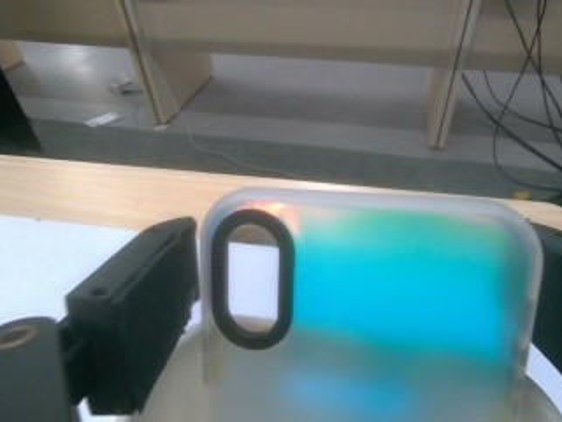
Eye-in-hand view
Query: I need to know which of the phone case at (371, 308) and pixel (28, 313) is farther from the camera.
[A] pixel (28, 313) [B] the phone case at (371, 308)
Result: A
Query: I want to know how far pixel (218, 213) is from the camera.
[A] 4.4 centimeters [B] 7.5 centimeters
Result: B
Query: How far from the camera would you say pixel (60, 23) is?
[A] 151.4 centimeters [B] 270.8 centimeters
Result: A
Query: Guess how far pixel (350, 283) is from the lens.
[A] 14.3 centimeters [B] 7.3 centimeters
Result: B
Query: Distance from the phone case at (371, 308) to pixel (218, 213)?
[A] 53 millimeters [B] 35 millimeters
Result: B
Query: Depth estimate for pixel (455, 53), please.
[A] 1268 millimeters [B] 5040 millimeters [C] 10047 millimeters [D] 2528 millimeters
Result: A
